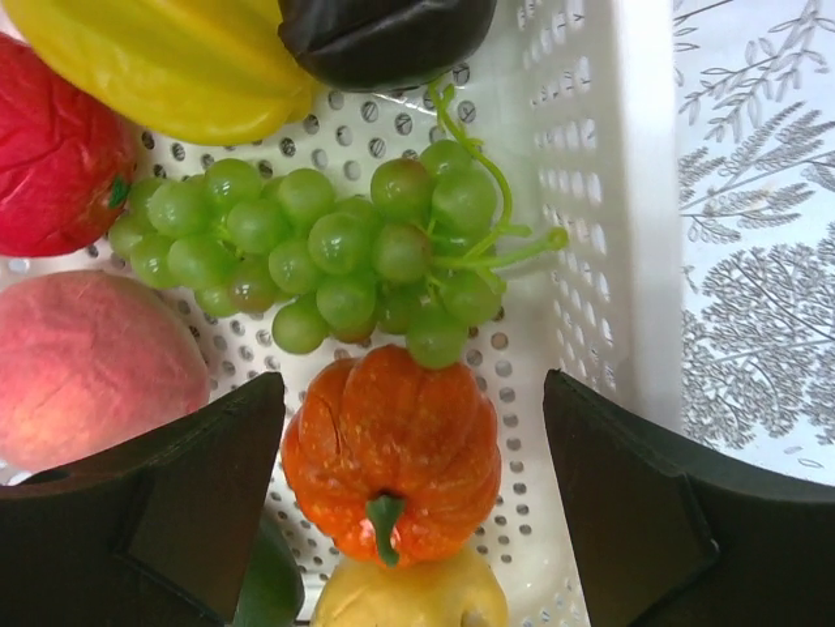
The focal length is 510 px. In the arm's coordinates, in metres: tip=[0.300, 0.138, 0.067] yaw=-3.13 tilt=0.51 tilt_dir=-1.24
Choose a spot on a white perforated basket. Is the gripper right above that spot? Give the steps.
White perforated basket: at (566, 88)
Spot straight below the gripper: (422, 359)
Error right in the picture ≈ 0.036 m
Error up in the picture ≈ 0.080 m
Picture right, in the arm's axes = (cos(yaw), sin(yaw)) = (cos(-3.13), sin(-3.13)) = (-1.000, -0.012)
Picture up, in the arm's axes = (-sin(yaw), cos(yaw)) = (0.012, -1.000)
Move = error right * picture right + error up * picture up = 0.036 * (-1.000, -0.012) + 0.080 * (0.012, -1.000) = (-0.035, -0.080) m
New position = tip + move = (0.300, 0.138) + (-0.035, -0.080) = (0.265, 0.058) m
Length of the move = sqrt((-0.035)^2 + (-0.080)^2) = 0.087 m
Lined up (within 0.02 m)? 0.087 >= 0.02, so no
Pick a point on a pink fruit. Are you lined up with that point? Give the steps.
Pink fruit: at (102, 366)
Spot straight below the gripper: (422, 359)
Error right in the picture ≈ -0.099 m
Error up in the picture ≈ 0.000 m
Picture right, in the arm's axes = (cos(yaw), sin(yaw)) = (cos(-3.13), sin(-3.13)) = (-1.000, -0.012)
Picture up, in the arm's axes = (-sin(yaw), cos(yaw)) = (0.012, -1.000)
Move = error right * picture right + error up * picture up = -0.099 * (-1.000, -0.012) + 0.000 * (0.012, -1.000) = (0.099, 0.001) m
New position = tip + move = (0.300, 0.138) + (0.099, 0.001) = (0.399, 0.139) m
Length of the move = sqrt(0.099^2 + 0.001^2) = 0.099 m
Lined up (within 0.02 m)? 0.099 >= 0.02, so no
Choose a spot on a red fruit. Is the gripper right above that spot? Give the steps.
Red fruit: at (68, 150)
Spot straight below the gripper: (422, 359)
Error right in the picture ≈ -0.104 m
Error up in the picture ≈ 0.064 m
Picture right, in the arm's axes = (cos(yaw), sin(yaw)) = (cos(-3.13), sin(-3.13)) = (-1.000, -0.012)
Picture up, in the arm's axes = (-sin(yaw), cos(yaw)) = (0.012, -1.000)
Move = error right * picture right + error up * picture up = -0.104 * (-1.000, -0.012) + 0.064 * (0.012, -1.000) = (0.105, -0.063) m
New position = tip + move = (0.300, 0.138) + (0.105, -0.063) = (0.405, 0.075) m
Length of the move = sqrt(0.105^2 + (-0.063)^2) = 0.122 m
Lined up (within 0.02 m)? 0.122 >= 0.02, so no
